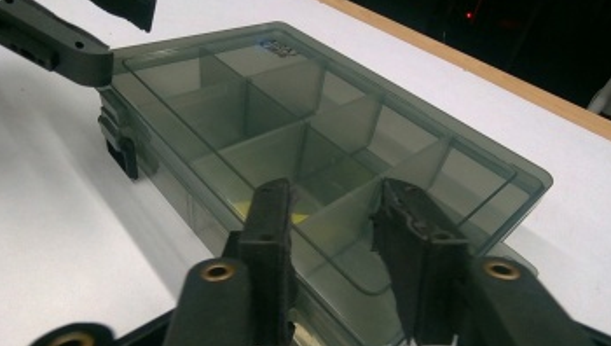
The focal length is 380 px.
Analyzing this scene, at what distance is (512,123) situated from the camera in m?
0.307

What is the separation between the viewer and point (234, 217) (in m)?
0.130

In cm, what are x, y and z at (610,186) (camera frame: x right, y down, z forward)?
(20.9, 0.9, 26.0)

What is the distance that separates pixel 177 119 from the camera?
0.166 meters

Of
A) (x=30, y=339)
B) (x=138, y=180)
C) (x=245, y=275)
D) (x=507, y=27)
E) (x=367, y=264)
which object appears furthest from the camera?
(x=507, y=27)

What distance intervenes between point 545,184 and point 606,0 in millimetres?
1831

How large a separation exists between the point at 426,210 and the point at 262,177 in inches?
4.50

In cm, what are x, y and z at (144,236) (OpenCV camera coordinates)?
(-7.4, 2.9, 17.2)

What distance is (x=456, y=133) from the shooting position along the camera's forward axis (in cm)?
19.8

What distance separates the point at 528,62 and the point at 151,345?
2060mm

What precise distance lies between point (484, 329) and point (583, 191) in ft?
0.812

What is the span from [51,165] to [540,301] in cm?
22.1

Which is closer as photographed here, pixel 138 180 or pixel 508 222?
pixel 508 222

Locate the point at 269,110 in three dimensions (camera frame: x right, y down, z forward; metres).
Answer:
(-0.019, -0.033, 0.204)

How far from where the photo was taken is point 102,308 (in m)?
0.143

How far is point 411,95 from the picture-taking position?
0.721ft

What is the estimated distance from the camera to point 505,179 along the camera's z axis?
0.592 ft

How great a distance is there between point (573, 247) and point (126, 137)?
0.794 ft

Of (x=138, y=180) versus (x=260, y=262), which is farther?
(x=138, y=180)

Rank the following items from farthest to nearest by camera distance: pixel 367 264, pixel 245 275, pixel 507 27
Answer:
pixel 507 27 → pixel 367 264 → pixel 245 275

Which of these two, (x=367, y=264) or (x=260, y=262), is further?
(x=367, y=264)

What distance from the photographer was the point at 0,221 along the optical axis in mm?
166

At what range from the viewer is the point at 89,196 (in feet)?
0.606
